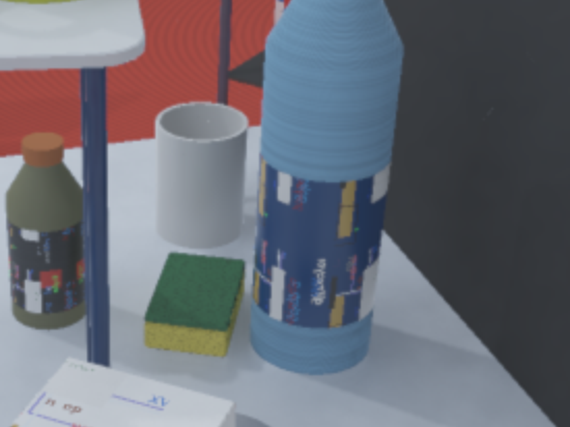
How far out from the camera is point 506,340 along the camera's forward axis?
0.935 metres

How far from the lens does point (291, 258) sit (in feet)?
2.883

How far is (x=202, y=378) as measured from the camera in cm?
90.8

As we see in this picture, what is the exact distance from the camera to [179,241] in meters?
1.064

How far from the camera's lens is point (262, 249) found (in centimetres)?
89.7

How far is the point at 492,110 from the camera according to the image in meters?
0.915

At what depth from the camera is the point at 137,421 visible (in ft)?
1.975

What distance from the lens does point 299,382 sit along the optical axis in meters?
0.912

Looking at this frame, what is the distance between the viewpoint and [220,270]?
3.219 feet
